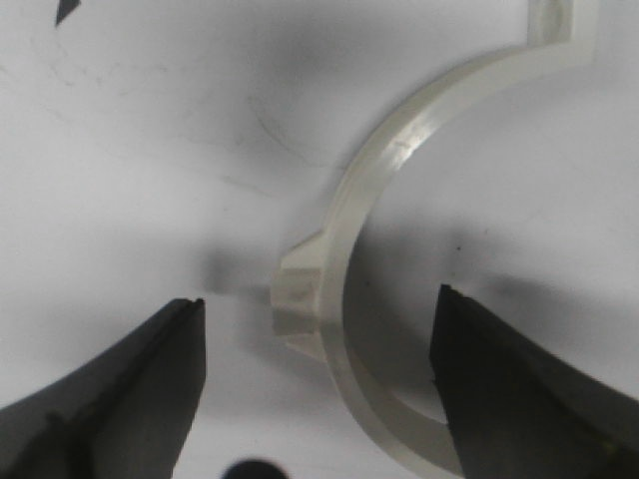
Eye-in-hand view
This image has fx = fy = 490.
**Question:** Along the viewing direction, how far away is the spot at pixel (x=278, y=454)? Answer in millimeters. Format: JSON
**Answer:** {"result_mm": 155}

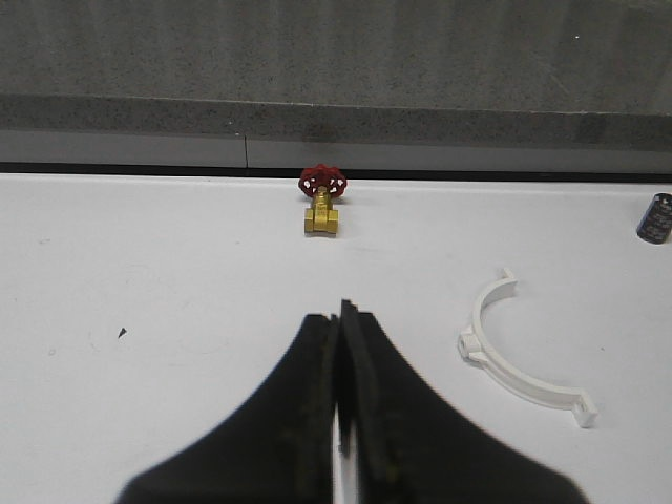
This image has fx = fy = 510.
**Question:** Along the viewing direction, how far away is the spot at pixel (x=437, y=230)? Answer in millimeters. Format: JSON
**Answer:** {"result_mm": 551}

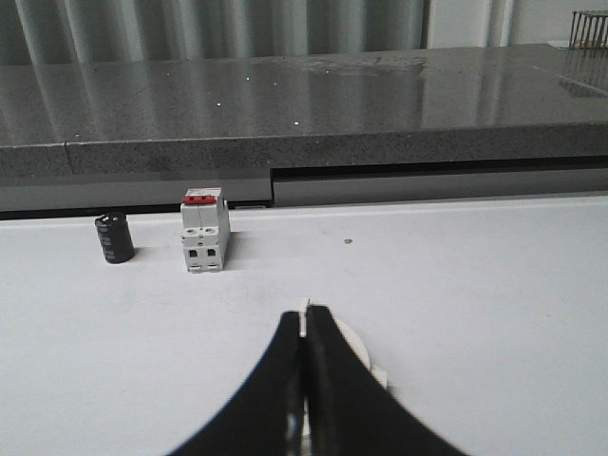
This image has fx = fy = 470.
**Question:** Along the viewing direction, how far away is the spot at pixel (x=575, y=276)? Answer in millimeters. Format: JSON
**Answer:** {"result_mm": 438}

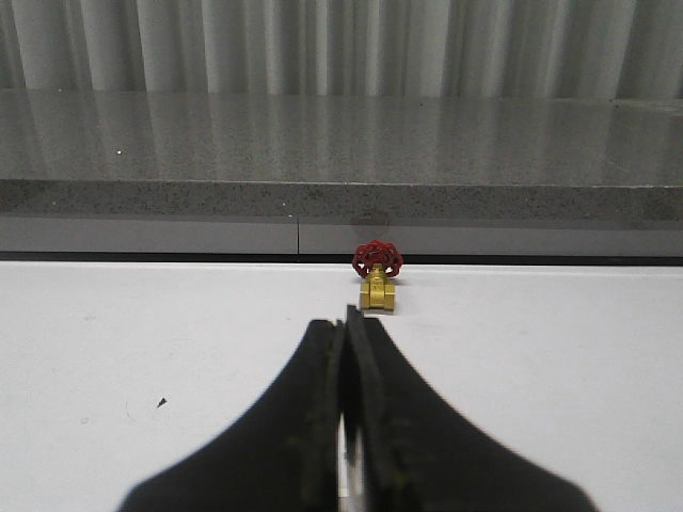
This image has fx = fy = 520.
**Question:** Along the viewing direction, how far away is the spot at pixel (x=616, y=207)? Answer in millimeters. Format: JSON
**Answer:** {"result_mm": 552}

